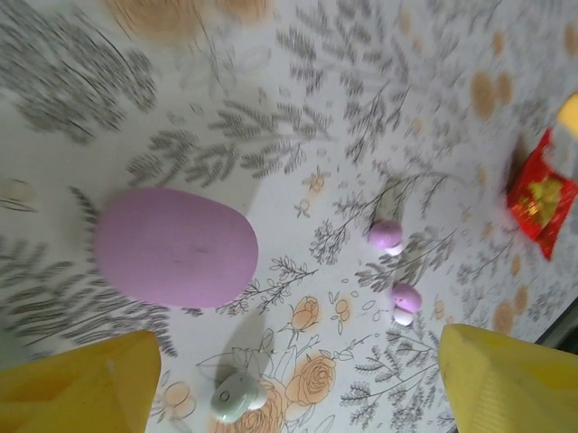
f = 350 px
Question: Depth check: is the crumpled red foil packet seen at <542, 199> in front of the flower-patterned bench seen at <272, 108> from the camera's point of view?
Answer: No

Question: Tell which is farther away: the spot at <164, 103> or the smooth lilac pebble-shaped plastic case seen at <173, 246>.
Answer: The spot at <164, 103>

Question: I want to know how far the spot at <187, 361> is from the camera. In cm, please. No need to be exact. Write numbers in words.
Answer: Fifteen centimetres

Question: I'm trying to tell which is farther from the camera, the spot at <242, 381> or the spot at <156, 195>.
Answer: The spot at <242, 381>

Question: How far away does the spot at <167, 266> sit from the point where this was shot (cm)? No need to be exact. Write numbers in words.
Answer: Twelve centimetres

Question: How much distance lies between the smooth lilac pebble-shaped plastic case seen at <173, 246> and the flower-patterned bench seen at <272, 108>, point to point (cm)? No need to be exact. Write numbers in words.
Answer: Nine centimetres

